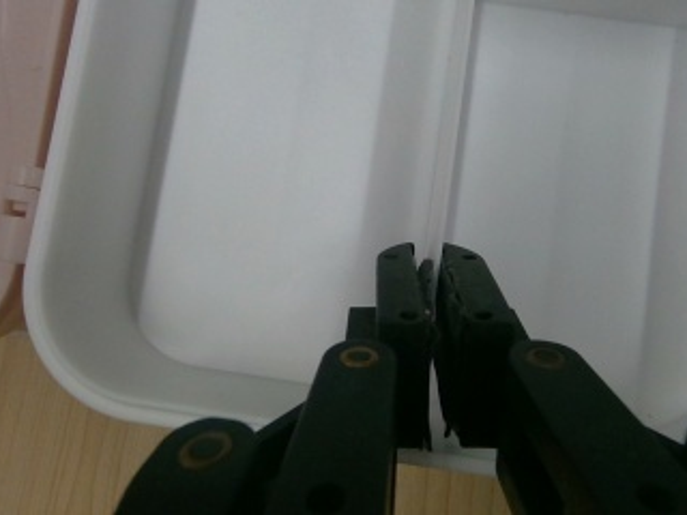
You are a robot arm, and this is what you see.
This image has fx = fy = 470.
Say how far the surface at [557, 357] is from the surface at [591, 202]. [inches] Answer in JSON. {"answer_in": 5}
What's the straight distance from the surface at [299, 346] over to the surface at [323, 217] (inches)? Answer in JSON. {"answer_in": 2}
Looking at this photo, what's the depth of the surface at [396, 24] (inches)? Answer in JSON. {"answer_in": 7}
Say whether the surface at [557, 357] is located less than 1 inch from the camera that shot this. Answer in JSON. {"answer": false}
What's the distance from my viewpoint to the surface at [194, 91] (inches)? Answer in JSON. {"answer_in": 7}
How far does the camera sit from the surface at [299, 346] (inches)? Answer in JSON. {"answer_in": 7}
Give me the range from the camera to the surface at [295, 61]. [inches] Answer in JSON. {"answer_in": 7}
